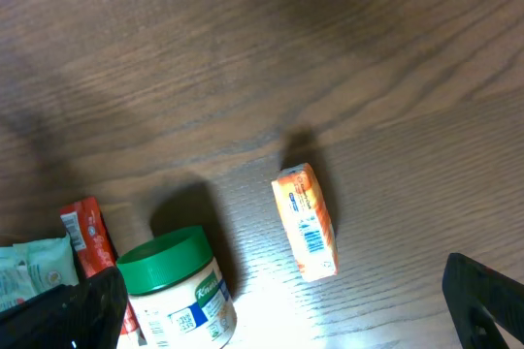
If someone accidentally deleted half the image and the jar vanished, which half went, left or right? Left.
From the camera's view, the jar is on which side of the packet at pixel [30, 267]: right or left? Right.
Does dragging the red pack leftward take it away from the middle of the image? Yes.
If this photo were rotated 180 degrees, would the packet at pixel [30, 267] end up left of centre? No.
